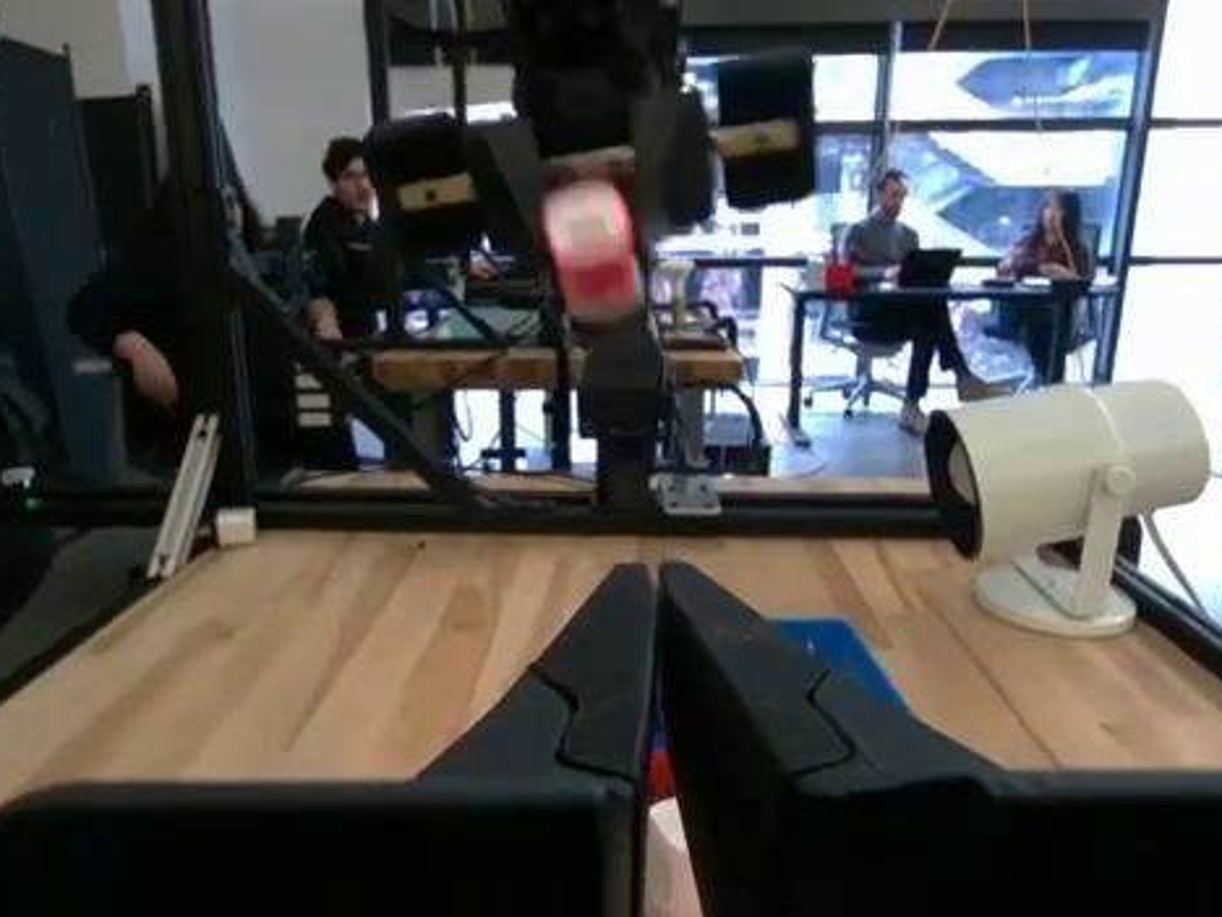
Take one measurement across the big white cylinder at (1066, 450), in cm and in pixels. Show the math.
Actual span: about 9.5 cm
Opposite edges: (1050, 386), (1086, 525)
Span in the image = sqrt((1086 - 1050)^2 + (525 - 386)^2) = 144 px
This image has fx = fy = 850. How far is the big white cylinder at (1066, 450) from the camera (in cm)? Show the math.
Distance = focal length * actual span / span in the image = 850 * 9.5 / 144 = 56.1 cm
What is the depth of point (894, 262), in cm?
374.1
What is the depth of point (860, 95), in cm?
399.6
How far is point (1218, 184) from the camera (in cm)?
391.9
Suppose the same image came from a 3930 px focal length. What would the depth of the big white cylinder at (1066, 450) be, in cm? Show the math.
Distance = focal length * actual span / span in the image = 3930 * 9.5 / 144 = 259.3 cm
